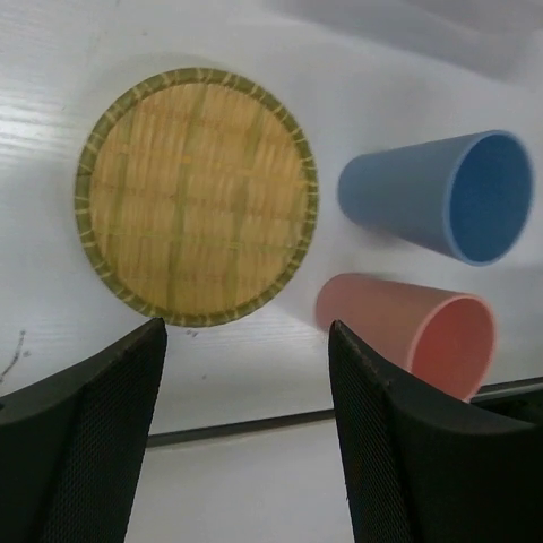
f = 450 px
[request] In OpenGL-style texture coordinates with v = 0 at the bottom of the image, which has the smaller v, the red cup at (x=434, y=333) or the blue cup at (x=480, y=208)?
Options: the red cup | the blue cup
[reply] the red cup
[request] Quick one, camera's view: which side of the blue cup at (x=480, y=208) is farther from the gripper, right or left?
Options: left | right
[reply] right
